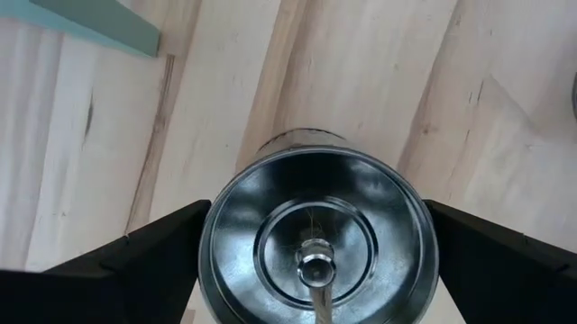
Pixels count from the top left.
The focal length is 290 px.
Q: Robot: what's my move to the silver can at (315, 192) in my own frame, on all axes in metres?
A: left 0.002 m, up 0.017 m, back 0.015 m
